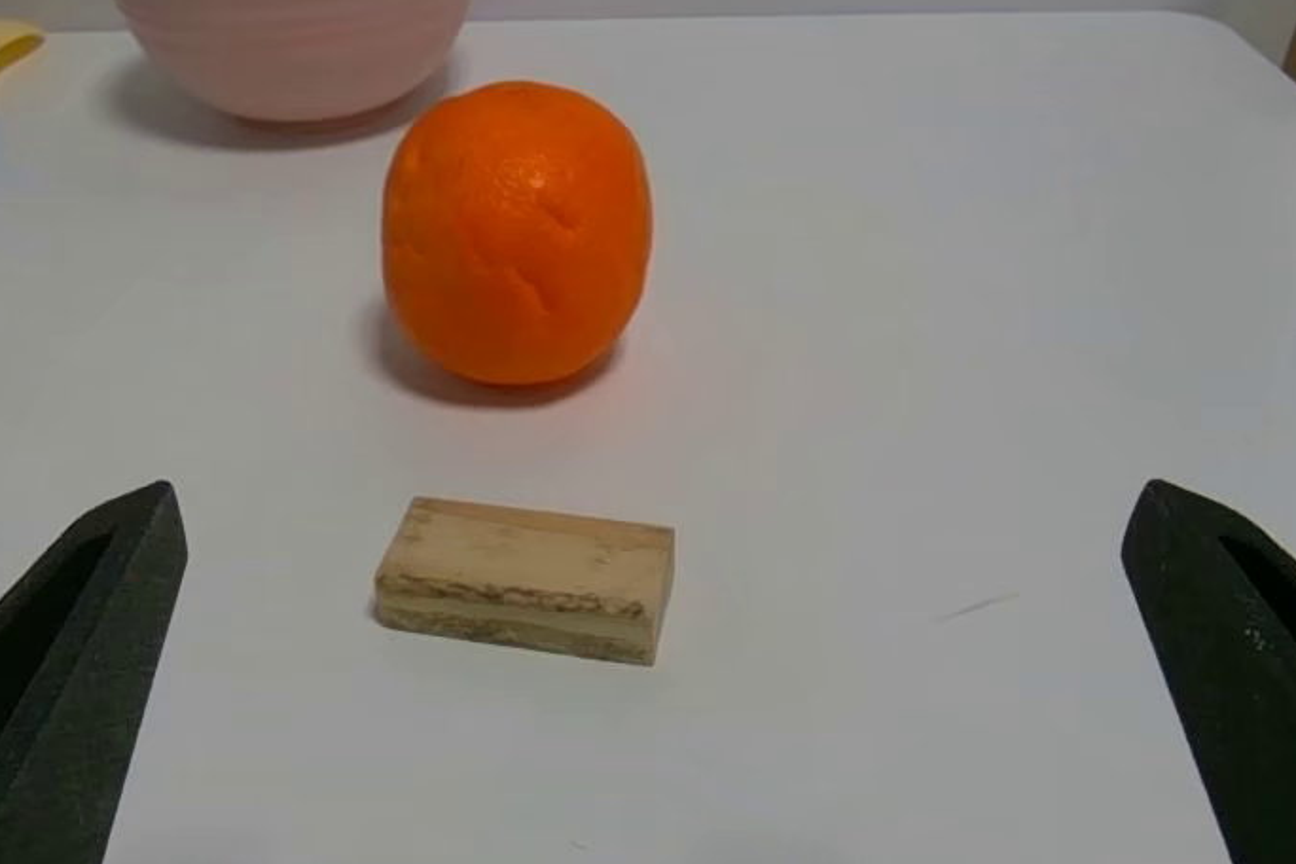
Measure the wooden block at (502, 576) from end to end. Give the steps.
Physical size ≈ 6.3 cm
Opposite edges: (383, 562), (667, 597)
Apparent size = √((667 - 383)² + (597 - 562)²) = 286 px
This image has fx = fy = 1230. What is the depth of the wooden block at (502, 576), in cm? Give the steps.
Depth = focal length × physical size / apparent size = 1230 × 6.3 / 286 = 27.1 cm
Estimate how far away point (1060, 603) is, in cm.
28.0
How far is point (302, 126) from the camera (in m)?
0.500
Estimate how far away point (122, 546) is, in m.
0.107
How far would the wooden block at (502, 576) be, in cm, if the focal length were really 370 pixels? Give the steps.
Depth = focal length × physical size / apparent size = 370 × 6.3 / 286 = 8.2 cm
